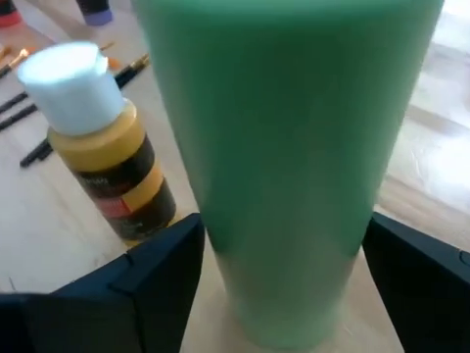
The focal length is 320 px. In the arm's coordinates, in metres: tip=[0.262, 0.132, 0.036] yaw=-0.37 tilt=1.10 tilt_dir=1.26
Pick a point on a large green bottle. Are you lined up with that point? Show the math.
Large green bottle: pixel (287, 73)
Going straight down, the gripper lands at: (296, 289)
Gap right in the picture ≈ 0.001 m
Gap up in the picture ≈ -0.020 m (measured parallel to the ground, though from here the point appears above the landing spot)
Picture right, in the arm's axes = (cos(yaw), sin(yaw)) = (cos(-0.37), sin(-0.37)) = (0.932, -0.362)
Picture up, in the arm's axes = (-sin(yaw), cos(yaw)) = (0.362, 0.932)
Move = gap right × picture right + gap up × picture up = 0.001 × (0.932, -0.362) + (-0.020) × (0.362, 0.932) = (-0.006, -0.019) m
Goal = tip + move = (0.262, 0.132) + (-0.006, -0.019) = (0.256, 0.113) m
Length of the move = √((-0.006)² + (-0.019)²) = 0.01992 m
Lined up (within 0.02 m)? 0.01992 < 0.02, so yes
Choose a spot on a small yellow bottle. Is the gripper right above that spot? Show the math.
Small yellow bottle: pixel (100, 142)
Going straight down, the gripper lands at: (296, 289)
Gap right in the picture ≈ -0.065 m
Gap up in the picture ≈ 0.025 m
Picture right, in the arm's axes = (cos(yaw), sin(yaw)) = (cos(-0.37), sin(-0.37)) = (0.932, -0.362)
Picture up, in the arm's axes = (-sin(yaw), cos(yaw)) = (0.362, 0.932)
Move = gap right × picture right + gap up × picture up = -0.065 × (0.932, -0.362) + 0.025 × (0.362, 0.932) = (-0.052, 0.047) m
Goal = tip + move = (0.262, 0.132) + (-0.052, 0.047) = (0.210, 0.179) m
Length of the move = √((-0.052)² + 0.047²) = 0.070 m
Lined up (within 0.02 m)? 0.070 ≥ 0.02, so no
